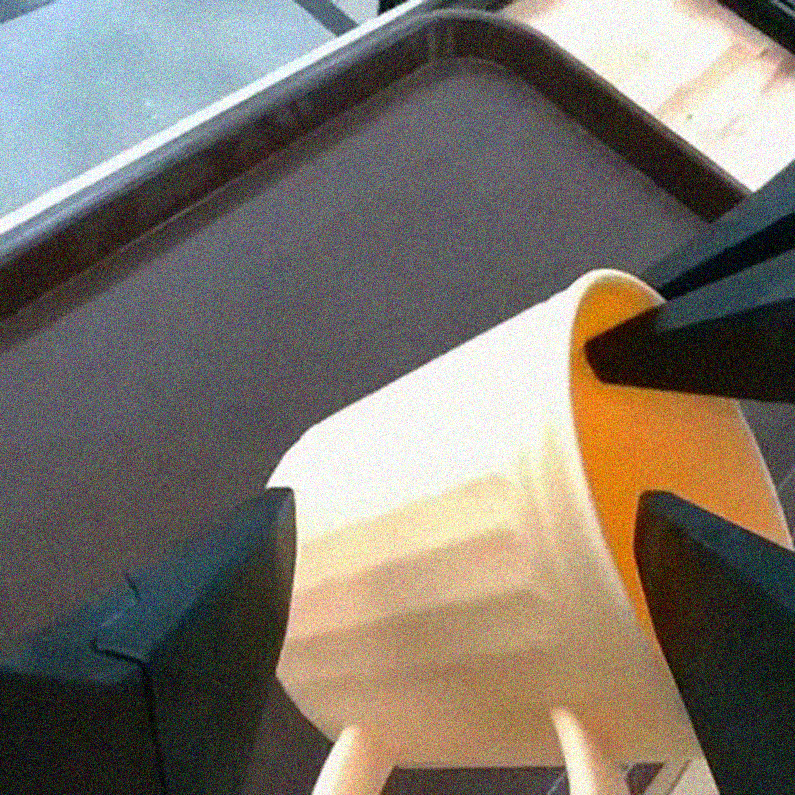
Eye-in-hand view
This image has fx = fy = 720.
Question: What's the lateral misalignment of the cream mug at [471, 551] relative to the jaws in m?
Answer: 0.001 m to the left

